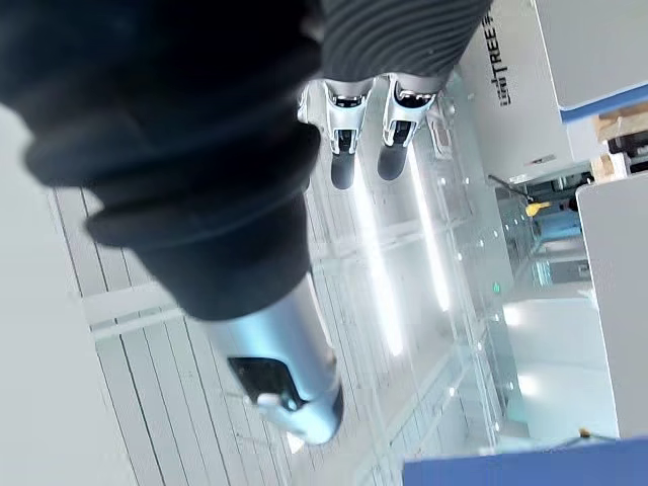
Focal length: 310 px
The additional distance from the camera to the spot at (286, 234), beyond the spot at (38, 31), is 2.9 centimeters.
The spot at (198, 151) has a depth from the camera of 5.2 centimeters.
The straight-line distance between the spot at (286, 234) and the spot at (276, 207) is 0.7 centimeters.
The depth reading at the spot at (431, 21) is 7.9 centimeters.
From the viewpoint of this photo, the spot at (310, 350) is 6.6 centimeters away.
